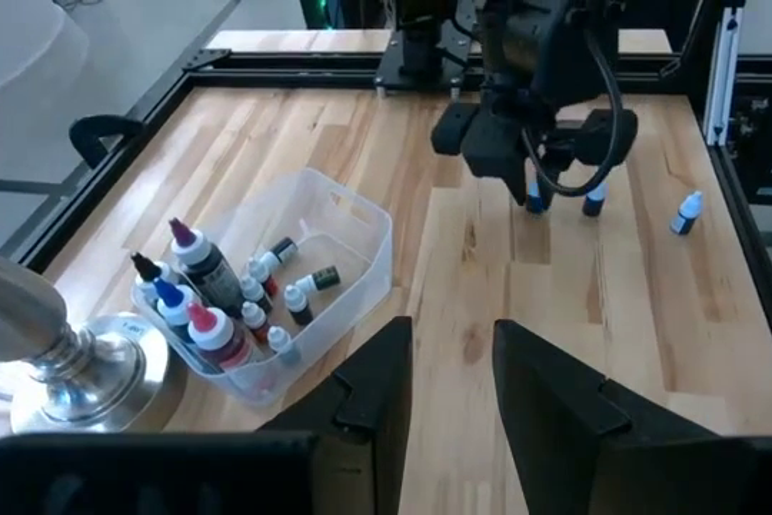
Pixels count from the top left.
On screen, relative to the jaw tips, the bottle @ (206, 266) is higher.
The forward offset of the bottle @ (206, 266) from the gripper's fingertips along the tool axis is 25.9 cm.
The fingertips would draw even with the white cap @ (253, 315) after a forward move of 26.2 cm.
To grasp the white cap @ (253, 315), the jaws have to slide left.
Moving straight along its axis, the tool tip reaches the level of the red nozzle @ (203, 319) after 19.5 cm.
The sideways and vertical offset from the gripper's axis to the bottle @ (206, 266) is 18.5 cm to the left and 7.8 cm down.
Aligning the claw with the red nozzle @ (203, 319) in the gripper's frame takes 16.2 cm to the left and 9.4 cm down.
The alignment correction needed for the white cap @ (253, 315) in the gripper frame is 15.3 cm to the left and 12.3 cm down.
